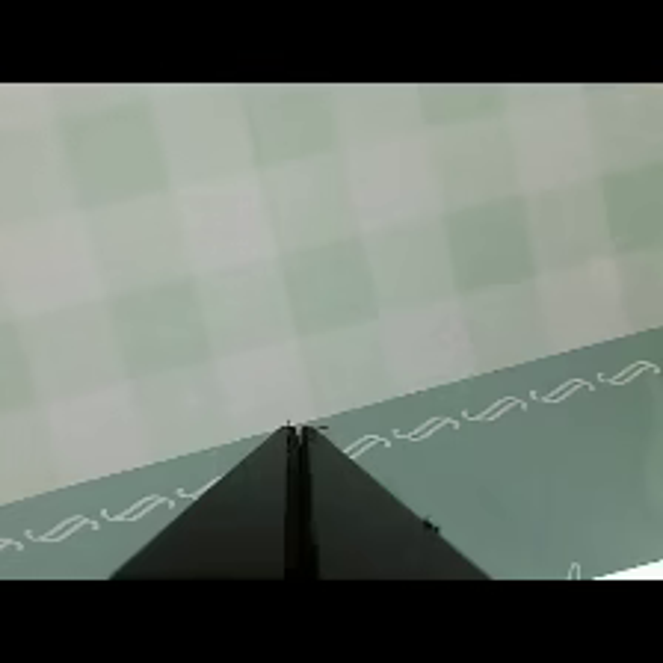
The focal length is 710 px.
Query: Camera-to-spot at column 51, row 282 range? No need to be exact. Tell me briefly.
Result: It's 12 in away.
Query: Tell me if the spot at column 510, row 478 is nearer to the camera than 25 in.
Result: Yes.
Query: What's the 3D distance the spot at column 344, row 110 to the spot at column 368, row 229? No need to be exact. Tell me briefly.
Result: approx 2 in
Query: What distance is the spot at column 344, row 110 from the camera at? No need to be exact. Tell me briefly.
Result: I'd say 13 in.
Query: Give the depth of the spot at column 211, row 267 relative to the camera. No need to be exact. Tell me briefly.
Result: Estimated at 13 in.
Query: Need depth of the spot at column 368, row 229 from the camera. No need to be exact. Tell me briefly.
Result: It's roughly 13 in from the lens.
Query: Find the distance between the spot at column 516, row 540 and the camera. No need to be exact. Tell me briefly.
Result: About 14 in from the camera.
Query: Quick one: depth of the spot at column 433, row 261? No need to be exact. Use a full sentence.
Result: The camera is 13 in from the spot at column 433, row 261.
